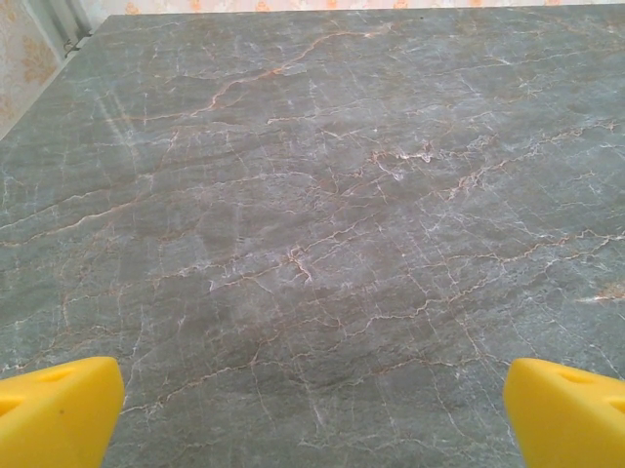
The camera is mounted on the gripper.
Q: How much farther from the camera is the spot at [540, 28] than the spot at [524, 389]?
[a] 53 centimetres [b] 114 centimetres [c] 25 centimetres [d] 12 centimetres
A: c
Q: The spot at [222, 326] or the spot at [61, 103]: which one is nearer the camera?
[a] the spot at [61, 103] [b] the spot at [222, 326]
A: b
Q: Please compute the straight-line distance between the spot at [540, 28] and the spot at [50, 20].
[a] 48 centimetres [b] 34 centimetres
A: a
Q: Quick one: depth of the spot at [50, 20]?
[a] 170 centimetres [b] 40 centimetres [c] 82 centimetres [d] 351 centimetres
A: b
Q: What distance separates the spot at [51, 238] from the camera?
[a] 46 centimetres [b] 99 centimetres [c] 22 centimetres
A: c
